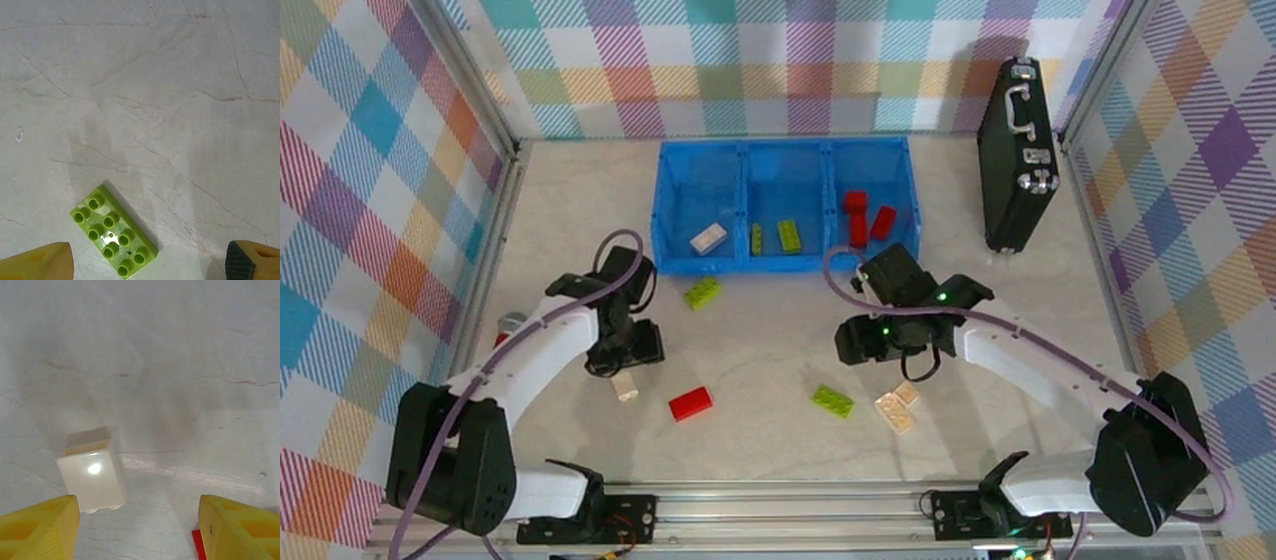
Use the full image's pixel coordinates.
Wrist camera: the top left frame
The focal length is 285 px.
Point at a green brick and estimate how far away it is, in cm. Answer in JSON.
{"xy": [114, 231], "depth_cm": 19.8}
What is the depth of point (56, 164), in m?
0.215
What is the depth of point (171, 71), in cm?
18.4
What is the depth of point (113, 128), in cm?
19.9
